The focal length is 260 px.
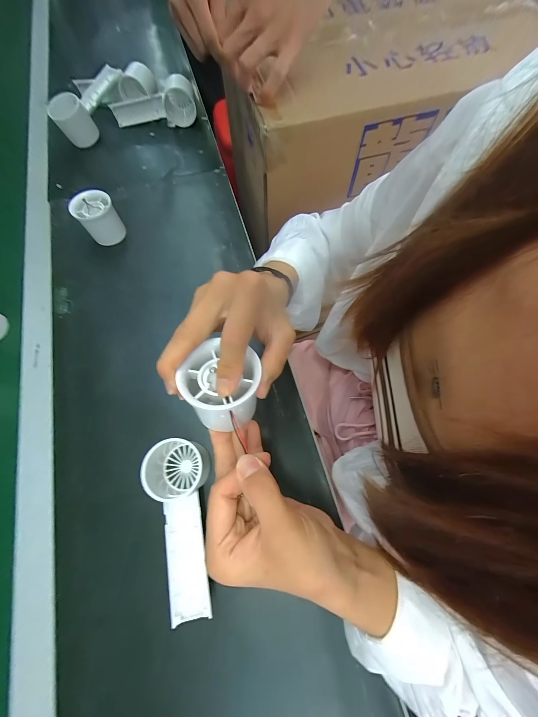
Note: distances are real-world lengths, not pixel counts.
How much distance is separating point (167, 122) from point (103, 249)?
0.33m

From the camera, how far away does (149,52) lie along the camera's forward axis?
3.124ft

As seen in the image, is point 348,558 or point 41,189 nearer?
point 348,558

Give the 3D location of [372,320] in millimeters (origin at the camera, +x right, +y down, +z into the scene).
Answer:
(94, -35, 240)

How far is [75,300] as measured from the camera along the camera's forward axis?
1.253ft

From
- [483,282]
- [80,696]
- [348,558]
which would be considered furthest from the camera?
[80,696]

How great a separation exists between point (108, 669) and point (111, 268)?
47.7 centimetres

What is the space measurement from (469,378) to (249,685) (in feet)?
1.16

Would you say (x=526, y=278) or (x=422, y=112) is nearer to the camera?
(x=526, y=278)

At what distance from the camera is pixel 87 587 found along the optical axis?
0.27 metres

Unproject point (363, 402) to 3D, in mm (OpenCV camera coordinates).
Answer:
(141, 65, 394)

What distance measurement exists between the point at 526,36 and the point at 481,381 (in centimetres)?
54.6

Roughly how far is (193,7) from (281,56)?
0.407 feet

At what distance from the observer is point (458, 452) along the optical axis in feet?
0.53

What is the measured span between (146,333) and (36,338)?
0.15 metres

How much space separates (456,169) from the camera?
175mm

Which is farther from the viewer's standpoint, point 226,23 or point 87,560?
point 226,23

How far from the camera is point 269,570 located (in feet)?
0.50

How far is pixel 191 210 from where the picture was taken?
0.46 metres

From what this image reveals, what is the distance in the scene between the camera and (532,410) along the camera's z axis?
0.410ft

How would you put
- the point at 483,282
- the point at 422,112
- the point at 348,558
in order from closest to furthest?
the point at 483,282, the point at 348,558, the point at 422,112

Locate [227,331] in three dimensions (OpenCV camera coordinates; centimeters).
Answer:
(-2.6, -1.7, 16.5)

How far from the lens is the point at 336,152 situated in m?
0.37
